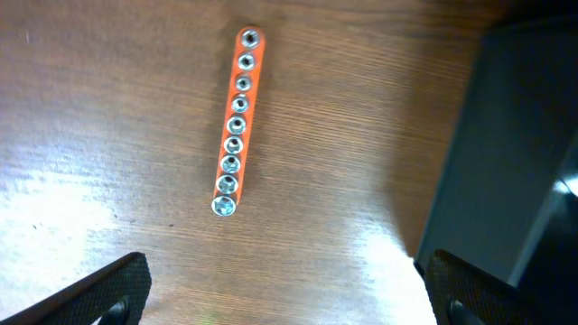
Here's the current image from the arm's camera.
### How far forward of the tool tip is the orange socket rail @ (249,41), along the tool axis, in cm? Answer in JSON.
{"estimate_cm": 10.9}

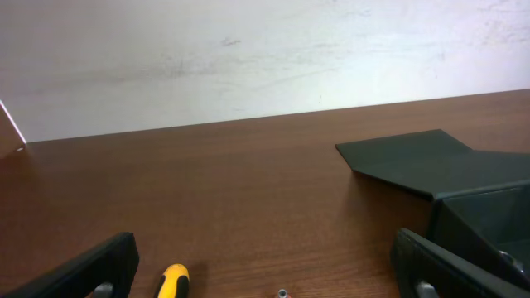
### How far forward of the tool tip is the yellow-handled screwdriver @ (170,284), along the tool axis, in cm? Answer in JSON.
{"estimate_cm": 9.0}

